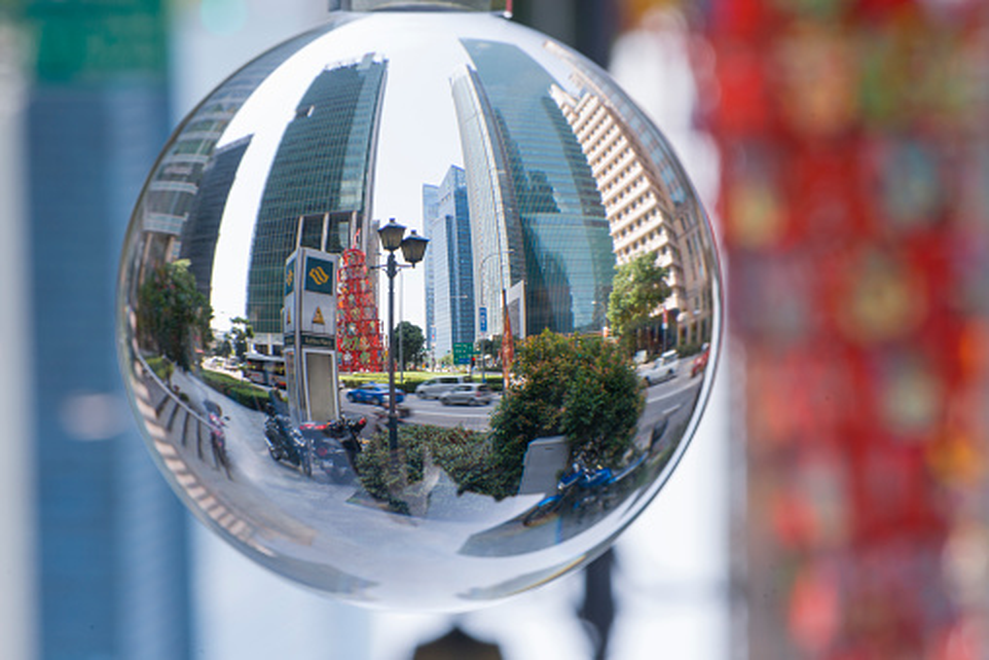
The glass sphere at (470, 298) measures 3.1 inches across.
